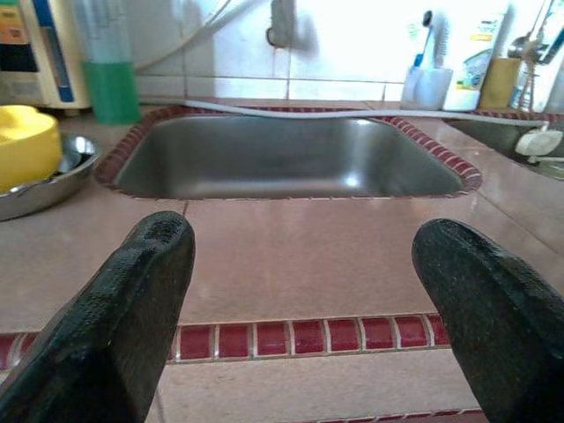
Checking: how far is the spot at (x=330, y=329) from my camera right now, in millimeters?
196 mm

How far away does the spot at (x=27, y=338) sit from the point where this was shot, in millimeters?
183 mm

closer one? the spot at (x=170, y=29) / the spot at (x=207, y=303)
the spot at (x=207, y=303)

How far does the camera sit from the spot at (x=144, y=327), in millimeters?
69 mm

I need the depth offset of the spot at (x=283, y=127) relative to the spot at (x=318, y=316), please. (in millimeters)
409 mm

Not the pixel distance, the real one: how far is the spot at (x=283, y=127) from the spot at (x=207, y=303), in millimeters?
452 mm

